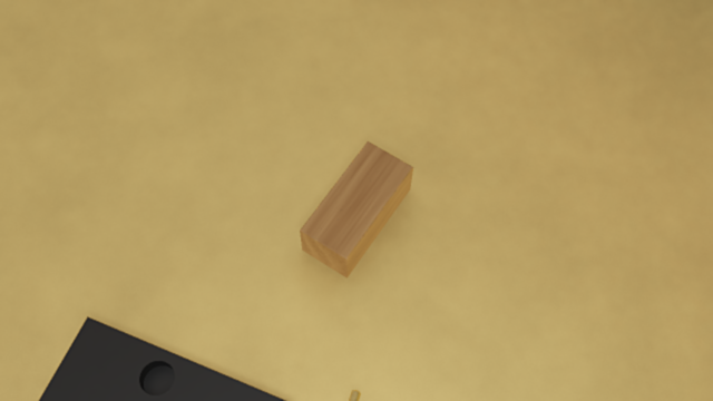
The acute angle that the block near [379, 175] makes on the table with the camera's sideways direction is 57 deg.
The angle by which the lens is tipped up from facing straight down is 26 deg.
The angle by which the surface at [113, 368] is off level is 0 deg.
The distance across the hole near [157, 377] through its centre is 2.2 centimetres.
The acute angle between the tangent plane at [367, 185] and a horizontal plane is 0 deg.
